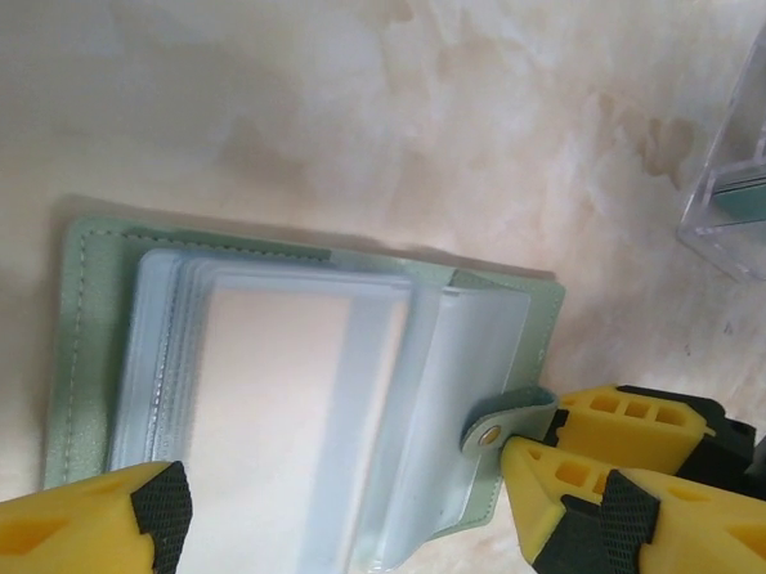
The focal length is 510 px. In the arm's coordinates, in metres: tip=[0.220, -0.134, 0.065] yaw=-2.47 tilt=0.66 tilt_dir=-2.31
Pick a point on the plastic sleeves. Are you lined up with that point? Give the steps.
Plastic sleeves: pixel (272, 380)
Going straight down, the gripper lands at: (287, 391)
Error right in the picture ≈ -0.003 m
Error up in the picture ≈ 0.004 m
Picture right, in the arm's axes = (cos(yaw), sin(yaw)) = (cos(-2.47), sin(-2.47)) = (-0.783, -0.622)
Picture up, in the arm's axes = (-sin(yaw), cos(yaw)) = (0.622, -0.783)
Move = error right × picture right + error up × picture up = -0.003 × (-0.783, -0.622) + 0.004 × (0.622, -0.783) = (0.005, -0.001) m
New position = tip + move = (0.220, -0.134) + (0.005, -0.001) = (0.225, -0.135) m
Length of the move = √(0.005² + (-0.001)²) = 0.005 m
Lined up (within 0.02 m)? 0.005 < 0.02, so yes
